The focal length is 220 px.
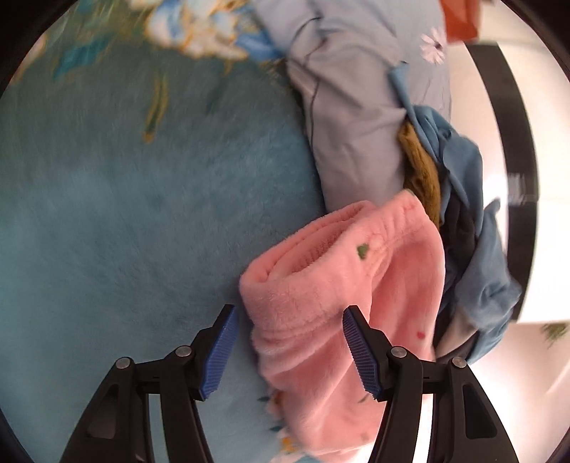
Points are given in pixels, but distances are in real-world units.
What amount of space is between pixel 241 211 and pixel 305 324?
0.274ft

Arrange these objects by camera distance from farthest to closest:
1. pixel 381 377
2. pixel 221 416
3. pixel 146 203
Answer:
pixel 221 416 → pixel 146 203 → pixel 381 377

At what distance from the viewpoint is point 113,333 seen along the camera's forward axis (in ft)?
0.253

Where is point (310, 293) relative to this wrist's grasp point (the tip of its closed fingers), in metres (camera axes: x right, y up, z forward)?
(0.011, 0.012, -0.020)

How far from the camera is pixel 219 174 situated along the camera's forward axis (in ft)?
0.431

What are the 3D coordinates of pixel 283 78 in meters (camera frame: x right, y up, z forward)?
(-0.005, 0.161, 0.160)

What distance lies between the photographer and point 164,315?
3.97 inches

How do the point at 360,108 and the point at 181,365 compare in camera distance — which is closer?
the point at 181,365

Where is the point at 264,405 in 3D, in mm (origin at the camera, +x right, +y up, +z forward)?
(-21, -131, 150)

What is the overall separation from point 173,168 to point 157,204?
0.079ft

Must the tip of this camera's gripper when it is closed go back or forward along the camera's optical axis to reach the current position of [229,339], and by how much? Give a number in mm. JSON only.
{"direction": "back", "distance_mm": 34}

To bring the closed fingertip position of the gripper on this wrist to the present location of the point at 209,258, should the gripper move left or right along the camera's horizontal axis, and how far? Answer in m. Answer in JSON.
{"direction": "left", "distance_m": 0.047}

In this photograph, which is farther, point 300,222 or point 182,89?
point 300,222

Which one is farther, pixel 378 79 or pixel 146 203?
pixel 378 79

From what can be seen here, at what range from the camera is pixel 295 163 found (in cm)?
18.7

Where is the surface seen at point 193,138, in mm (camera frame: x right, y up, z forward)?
(-60, 71, 116)

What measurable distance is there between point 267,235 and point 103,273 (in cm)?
11.3

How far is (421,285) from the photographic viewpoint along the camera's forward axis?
13.8 centimetres

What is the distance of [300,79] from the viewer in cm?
15.1

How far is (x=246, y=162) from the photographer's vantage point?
0.148 m

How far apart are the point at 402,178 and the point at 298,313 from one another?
0.178 metres

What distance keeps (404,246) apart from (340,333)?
75 millimetres

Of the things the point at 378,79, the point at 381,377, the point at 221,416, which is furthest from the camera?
the point at 378,79

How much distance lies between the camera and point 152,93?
3.57 inches

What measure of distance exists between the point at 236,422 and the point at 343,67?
12.06 inches

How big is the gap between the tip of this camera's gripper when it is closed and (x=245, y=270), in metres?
0.038

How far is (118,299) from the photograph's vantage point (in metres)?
0.082
